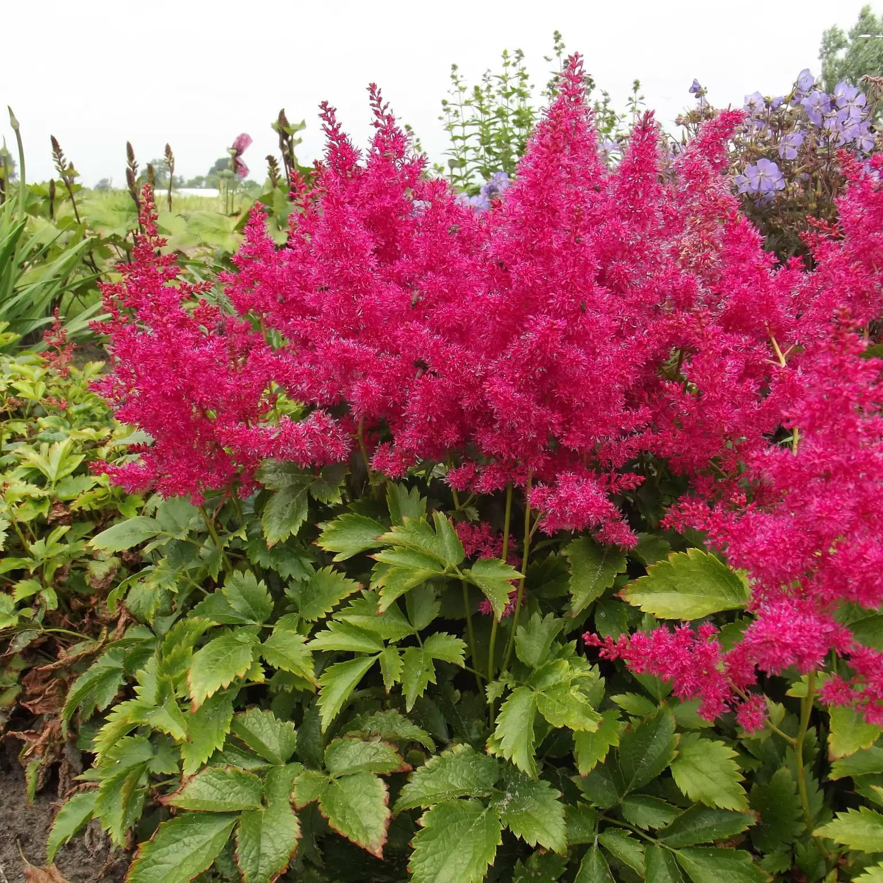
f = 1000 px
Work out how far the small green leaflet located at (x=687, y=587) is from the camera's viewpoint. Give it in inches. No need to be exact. 24 in
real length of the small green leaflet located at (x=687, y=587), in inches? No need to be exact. 3 in
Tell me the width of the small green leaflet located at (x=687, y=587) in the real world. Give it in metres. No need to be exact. 0.04 m
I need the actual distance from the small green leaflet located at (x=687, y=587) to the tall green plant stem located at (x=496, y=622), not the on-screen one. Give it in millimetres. 116 mm
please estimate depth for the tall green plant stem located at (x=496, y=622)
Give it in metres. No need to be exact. 0.61 m
